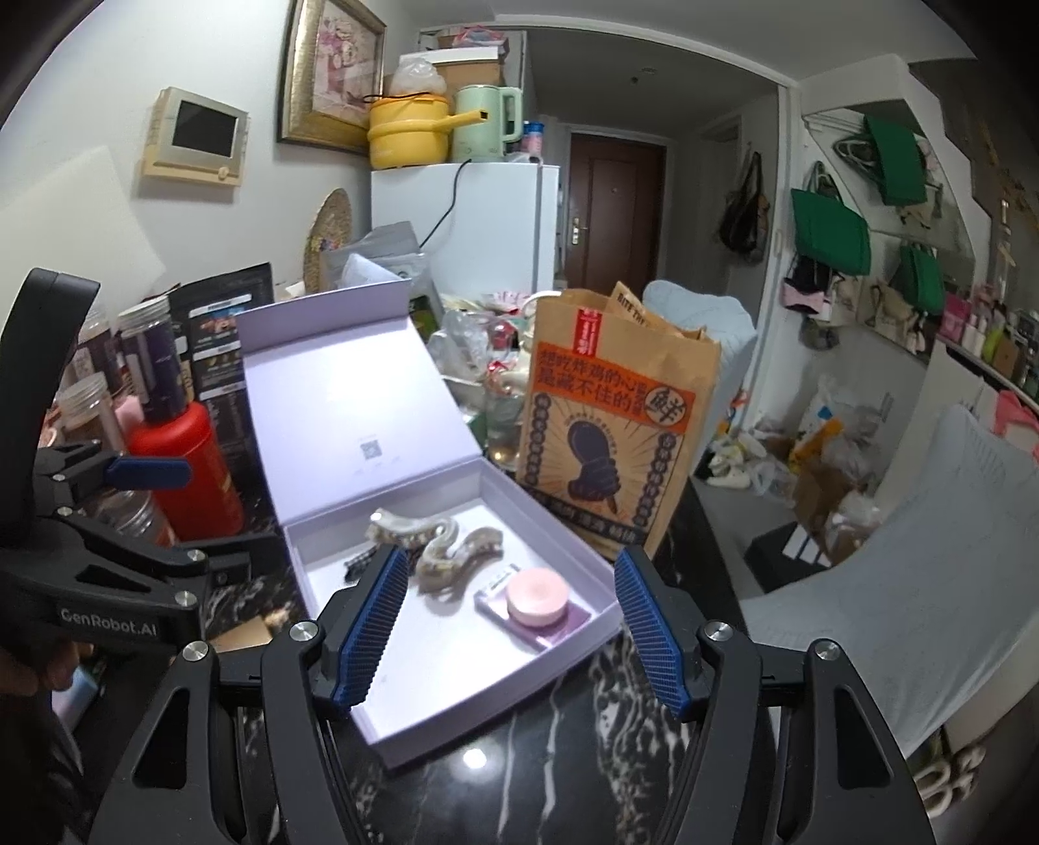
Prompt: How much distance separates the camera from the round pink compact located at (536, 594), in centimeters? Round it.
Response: The depth is 30 cm.

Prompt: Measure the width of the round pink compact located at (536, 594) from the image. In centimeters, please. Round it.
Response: 5 cm or so.

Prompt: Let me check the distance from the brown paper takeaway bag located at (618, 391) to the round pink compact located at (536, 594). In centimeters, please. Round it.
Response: My estimate is 17 cm.

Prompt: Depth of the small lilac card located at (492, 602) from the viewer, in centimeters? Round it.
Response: Looks like 32 cm.

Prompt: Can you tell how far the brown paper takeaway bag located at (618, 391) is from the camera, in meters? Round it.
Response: I'd estimate 0.31 m.

